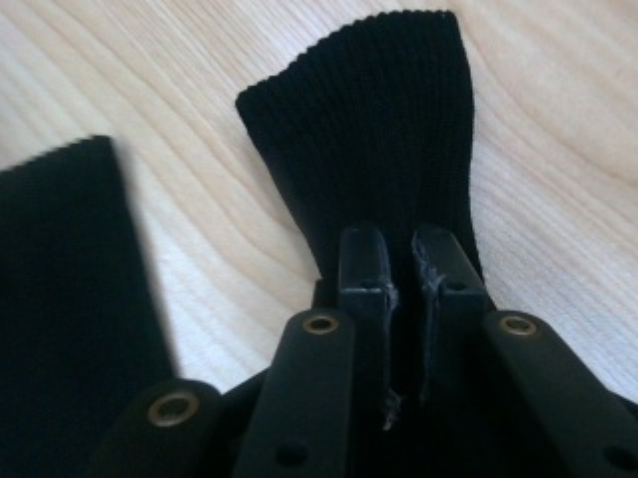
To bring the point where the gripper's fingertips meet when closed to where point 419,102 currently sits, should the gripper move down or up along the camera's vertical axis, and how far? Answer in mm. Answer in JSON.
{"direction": "up", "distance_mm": 44}

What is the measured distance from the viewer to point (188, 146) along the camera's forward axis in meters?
0.141

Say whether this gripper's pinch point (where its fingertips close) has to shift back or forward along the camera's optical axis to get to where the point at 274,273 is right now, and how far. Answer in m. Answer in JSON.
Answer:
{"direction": "forward", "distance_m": 0.018}

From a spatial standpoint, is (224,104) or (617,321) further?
(224,104)

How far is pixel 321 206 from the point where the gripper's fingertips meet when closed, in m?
0.022

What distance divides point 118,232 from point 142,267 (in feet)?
0.044

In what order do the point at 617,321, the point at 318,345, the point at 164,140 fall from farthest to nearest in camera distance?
the point at 164,140 → the point at 617,321 → the point at 318,345

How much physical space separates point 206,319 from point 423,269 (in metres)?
0.070

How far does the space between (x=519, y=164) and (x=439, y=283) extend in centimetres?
7.6

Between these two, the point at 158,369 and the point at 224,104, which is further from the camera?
the point at 224,104

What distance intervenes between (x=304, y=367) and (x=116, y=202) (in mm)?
99

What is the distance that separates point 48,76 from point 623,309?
7.72 inches

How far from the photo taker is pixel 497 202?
130 mm

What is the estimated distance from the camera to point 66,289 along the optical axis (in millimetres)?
130

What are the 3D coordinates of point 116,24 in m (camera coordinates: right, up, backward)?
(-0.070, 0.074, -0.154)

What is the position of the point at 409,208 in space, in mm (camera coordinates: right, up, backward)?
(23, 8, -109)

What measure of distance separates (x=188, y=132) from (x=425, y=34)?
7.9cm

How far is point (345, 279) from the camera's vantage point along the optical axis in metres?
0.080

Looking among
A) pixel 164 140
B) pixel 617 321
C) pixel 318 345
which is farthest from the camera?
pixel 164 140

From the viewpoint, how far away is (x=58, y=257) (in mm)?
132

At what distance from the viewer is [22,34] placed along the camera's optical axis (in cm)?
15.5

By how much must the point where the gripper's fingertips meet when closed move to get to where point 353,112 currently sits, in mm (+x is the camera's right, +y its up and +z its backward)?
(-7, 41, -6)

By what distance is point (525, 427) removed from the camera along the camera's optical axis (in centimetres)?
5.3

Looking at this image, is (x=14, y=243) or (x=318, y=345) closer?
(x=318, y=345)

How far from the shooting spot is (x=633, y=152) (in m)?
0.131

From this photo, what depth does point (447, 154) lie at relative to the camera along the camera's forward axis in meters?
0.115

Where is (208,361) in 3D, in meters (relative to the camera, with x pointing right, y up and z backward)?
(-0.031, -0.035, -0.125)
